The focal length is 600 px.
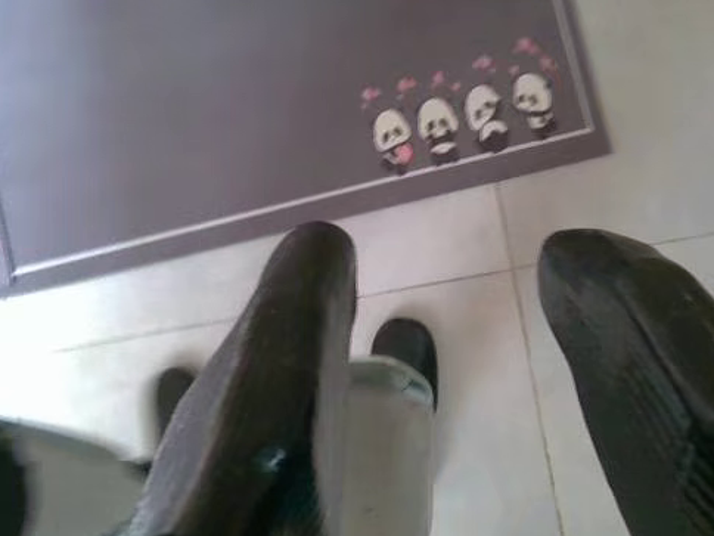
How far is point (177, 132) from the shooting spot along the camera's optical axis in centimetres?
65.8

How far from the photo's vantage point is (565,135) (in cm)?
57.7

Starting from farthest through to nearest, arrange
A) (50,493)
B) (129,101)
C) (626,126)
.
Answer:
(129,101), (626,126), (50,493)

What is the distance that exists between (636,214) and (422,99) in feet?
0.799

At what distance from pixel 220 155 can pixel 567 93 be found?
1.214 ft

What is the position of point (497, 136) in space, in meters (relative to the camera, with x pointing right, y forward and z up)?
(0.144, 0.590, 0.134)

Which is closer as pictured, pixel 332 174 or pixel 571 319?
pixel 571 319

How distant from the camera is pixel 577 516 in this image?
57.1 centimetres

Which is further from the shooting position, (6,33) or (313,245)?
(6,33)

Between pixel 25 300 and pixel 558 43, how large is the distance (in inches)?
25.53

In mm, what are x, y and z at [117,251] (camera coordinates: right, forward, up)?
(-266, 676, 19)

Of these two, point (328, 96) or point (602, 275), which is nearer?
point (602, 275)

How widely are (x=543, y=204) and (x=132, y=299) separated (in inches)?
17.90

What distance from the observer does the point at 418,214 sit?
24.00 inches

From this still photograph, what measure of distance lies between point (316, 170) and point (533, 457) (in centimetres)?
36.3

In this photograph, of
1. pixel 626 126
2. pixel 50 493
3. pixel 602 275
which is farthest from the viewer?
pixel 626 126

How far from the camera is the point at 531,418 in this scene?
58.2 cm

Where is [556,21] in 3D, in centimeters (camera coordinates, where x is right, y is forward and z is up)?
(20.3, 57.9, 25.0)

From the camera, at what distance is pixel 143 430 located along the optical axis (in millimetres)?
662

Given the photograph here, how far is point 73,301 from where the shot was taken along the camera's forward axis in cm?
68.5

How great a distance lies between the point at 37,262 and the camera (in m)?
0.693

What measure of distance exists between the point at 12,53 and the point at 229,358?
30.65 inches

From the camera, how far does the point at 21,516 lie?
1.085 feet
